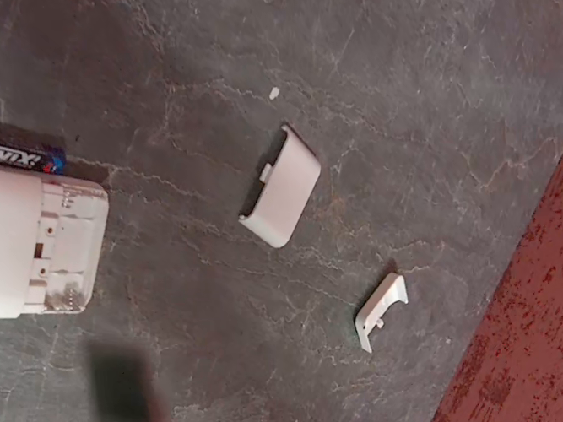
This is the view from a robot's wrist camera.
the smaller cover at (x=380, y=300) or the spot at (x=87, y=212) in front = the spot at (x=87, y=212)
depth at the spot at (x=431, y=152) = 47.0 centimeters
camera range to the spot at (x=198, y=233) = 30.0 centimeters
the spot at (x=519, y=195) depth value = 64.1 centimeters
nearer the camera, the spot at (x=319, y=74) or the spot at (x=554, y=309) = the spot at (x=319, y=74)
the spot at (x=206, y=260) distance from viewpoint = 30.9 centimeters
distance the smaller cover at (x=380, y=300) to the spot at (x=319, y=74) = 18.2 centimeters
